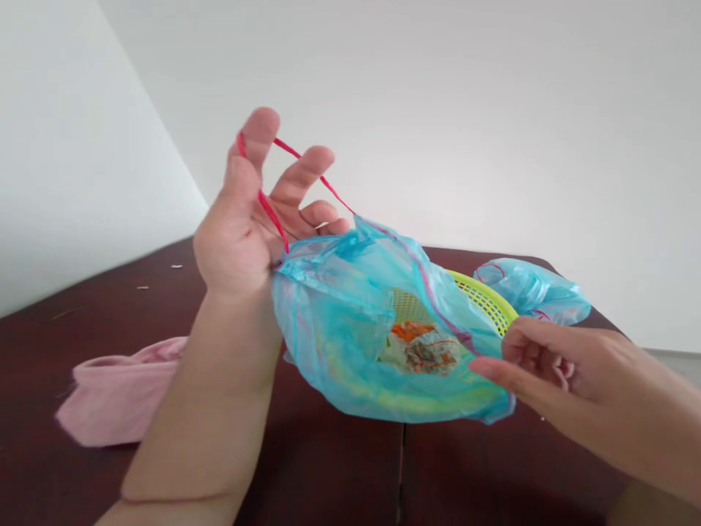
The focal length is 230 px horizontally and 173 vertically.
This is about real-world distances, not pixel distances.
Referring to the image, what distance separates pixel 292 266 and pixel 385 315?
0.161m

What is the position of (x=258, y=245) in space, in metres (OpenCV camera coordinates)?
(-0.065, -0.017, 0.187)

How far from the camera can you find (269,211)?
18.9cm

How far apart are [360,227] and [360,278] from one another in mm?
88

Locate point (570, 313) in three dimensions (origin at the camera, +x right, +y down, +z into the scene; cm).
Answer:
(46.0, 14.5, 39.0)

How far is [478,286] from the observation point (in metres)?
0.320

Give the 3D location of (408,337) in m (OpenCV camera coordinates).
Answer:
(0.082, 0.142, 0.318)

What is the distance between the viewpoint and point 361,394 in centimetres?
18.0

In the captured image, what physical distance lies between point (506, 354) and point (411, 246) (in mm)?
151

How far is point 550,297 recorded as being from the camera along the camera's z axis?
35.8cm

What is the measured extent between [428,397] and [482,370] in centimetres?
6.8

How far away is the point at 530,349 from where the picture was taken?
0.173m

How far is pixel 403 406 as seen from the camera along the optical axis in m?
0.173

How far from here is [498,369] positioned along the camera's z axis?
138mm

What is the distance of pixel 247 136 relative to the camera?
171 millimetres

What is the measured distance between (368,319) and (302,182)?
0.208 meters

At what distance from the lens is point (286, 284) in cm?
19.3
